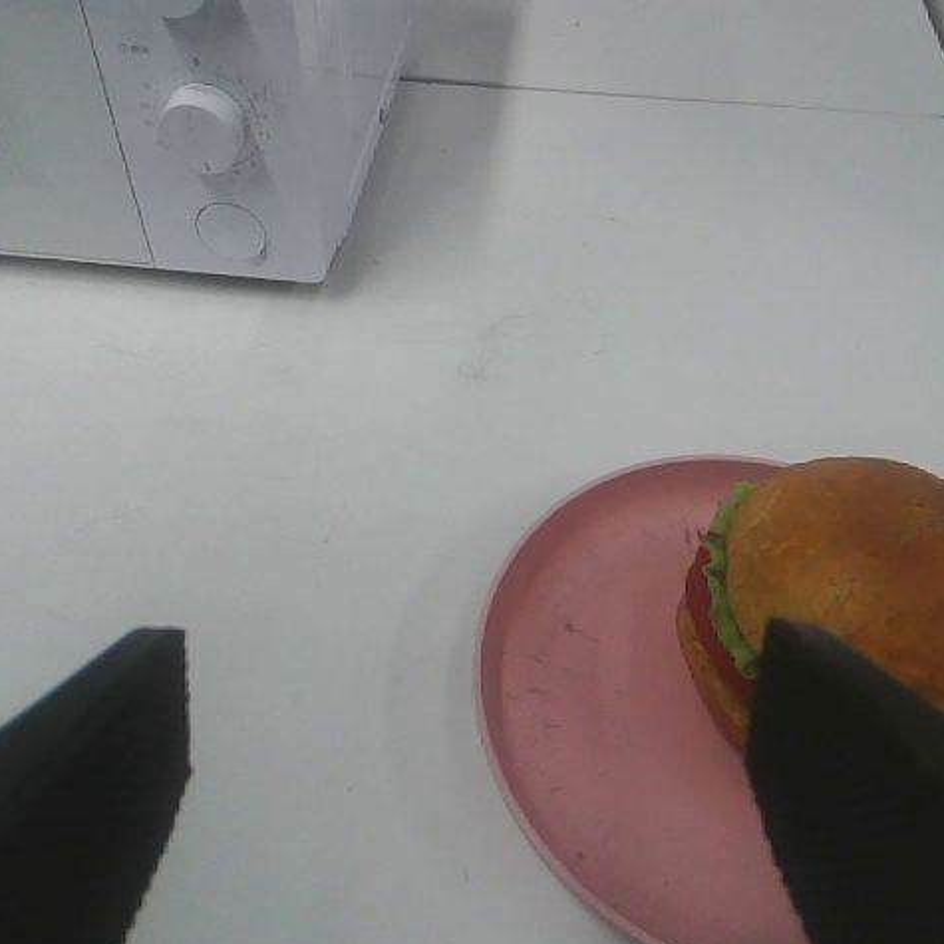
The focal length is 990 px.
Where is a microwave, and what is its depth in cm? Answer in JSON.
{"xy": [146, 134], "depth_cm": 47.2}
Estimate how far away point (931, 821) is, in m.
0.082
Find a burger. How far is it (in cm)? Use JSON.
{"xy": [865, 547], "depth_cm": 31.4}
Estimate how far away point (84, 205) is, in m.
0.511
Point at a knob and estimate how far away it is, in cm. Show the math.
Location: (203, 130)
Opposite edges: (178, 158), (231, 96)
Size in the image = sqrt((231 - 178)^2 + (158 - 96)^2) = 82 px
Physical size: about 3.8 cm
Distance = focal length * physical size / size in the image = 990 * 3.8 / 82 = 45.9 cm
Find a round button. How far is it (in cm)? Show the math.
Location: (229, 229)
Opposite edges: (197, 231), (265, 231)
Size in the image = 265 - 197 = 68 px
Physical size: about 3.6 cm
Distance = focal length * physical size / size in the image = 990 * 3.6 / 68 = 52.4 cm
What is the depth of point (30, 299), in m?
0.542
